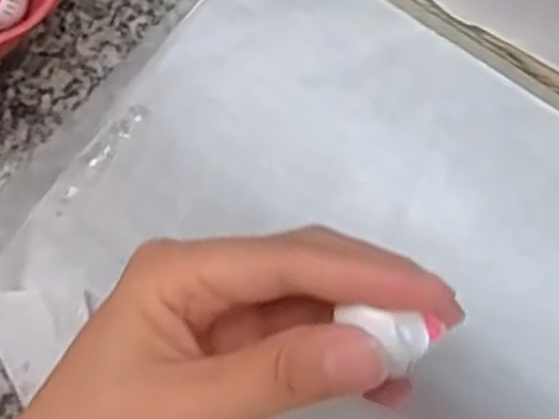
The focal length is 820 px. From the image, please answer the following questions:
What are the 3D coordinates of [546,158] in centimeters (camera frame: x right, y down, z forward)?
(10.0, -1.9, 30.7)

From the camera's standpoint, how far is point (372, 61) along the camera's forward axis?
1.032 feet

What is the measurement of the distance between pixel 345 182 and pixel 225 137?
0.157 feet

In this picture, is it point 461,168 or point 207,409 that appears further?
point 461,168

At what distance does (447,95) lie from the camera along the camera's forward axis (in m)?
0.31

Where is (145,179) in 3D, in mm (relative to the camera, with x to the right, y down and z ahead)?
(-49, -12, 304)

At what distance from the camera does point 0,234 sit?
30.3 centimetres

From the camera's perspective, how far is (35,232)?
29.6 cm

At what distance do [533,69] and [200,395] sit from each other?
17.8 centimetres

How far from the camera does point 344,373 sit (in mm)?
203

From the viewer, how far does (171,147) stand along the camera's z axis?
30.5cm

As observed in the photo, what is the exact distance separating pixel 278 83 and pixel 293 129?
1.9 centimetres

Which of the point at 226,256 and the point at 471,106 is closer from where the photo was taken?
the point at 226,256

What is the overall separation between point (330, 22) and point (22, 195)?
0.439 feet

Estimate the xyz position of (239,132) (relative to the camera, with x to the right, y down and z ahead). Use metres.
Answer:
(-0.015, -0.029, 0.308)

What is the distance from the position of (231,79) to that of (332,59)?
40mm

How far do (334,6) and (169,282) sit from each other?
153 millimetres

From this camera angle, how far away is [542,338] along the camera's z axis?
296mm

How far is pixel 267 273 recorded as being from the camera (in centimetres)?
20.6

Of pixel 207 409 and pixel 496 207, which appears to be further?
pixel 496 207

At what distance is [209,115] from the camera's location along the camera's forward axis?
0.31m
